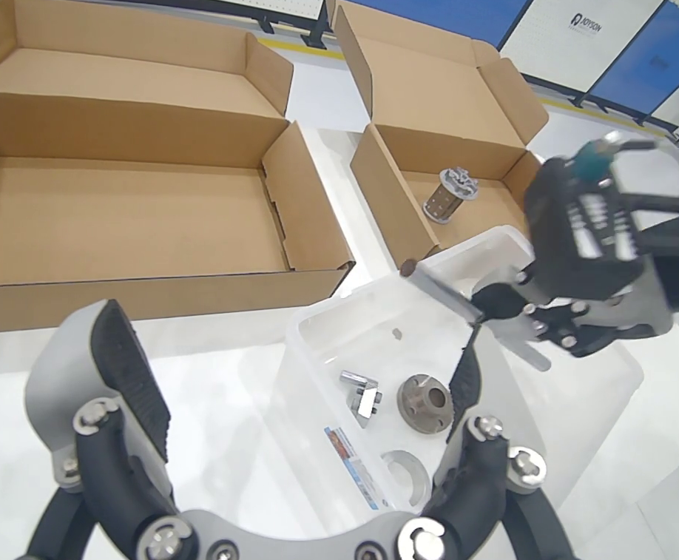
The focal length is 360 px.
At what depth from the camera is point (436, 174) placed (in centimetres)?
61.2

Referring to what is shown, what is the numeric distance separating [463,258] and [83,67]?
1.640 feet

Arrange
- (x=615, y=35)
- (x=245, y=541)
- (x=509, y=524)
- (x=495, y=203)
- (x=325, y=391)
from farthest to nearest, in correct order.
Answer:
(x=615, y=35)
(x=495, y=203)
(x=325, y=391)
(x=509, y=524)
(x=245, y=541)

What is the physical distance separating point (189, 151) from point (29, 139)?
6.45 inches

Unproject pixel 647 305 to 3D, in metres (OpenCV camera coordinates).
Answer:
(0.181, 0.015, 0.228)

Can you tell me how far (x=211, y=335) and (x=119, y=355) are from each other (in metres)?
0.220

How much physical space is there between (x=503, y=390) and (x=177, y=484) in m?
0.231

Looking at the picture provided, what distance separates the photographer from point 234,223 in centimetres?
38.8

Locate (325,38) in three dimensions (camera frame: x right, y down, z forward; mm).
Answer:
(-78, -1329, 2038)

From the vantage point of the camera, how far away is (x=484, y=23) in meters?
2.349

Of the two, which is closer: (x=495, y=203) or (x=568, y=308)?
(x=568, y=308)

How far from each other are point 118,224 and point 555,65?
332.1 cm

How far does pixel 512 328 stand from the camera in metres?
0.279

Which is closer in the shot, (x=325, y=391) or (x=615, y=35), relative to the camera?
(x=325, y=391)

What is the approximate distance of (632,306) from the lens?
23.2cm

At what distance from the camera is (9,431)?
19.4cm

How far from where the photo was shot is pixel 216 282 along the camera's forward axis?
274 mm

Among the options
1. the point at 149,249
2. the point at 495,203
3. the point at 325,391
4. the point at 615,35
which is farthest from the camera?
the point at 615,35

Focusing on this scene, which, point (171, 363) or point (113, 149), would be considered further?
point (113, 149)

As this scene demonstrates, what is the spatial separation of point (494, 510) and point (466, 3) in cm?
277.3

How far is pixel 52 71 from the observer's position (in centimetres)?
36.2

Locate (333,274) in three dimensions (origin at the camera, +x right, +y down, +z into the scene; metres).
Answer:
(-0.005, -0.004, 0.320)

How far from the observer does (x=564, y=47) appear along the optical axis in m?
2.656
